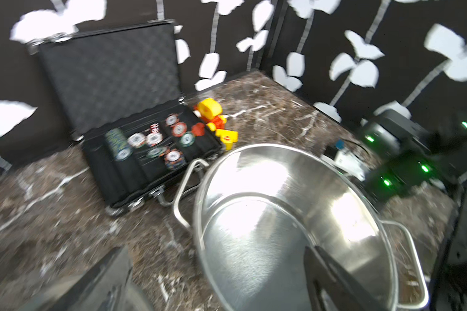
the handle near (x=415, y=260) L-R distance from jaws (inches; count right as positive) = 9.6
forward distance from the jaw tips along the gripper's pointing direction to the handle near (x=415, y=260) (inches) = 3.9
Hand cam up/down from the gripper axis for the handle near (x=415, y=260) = down
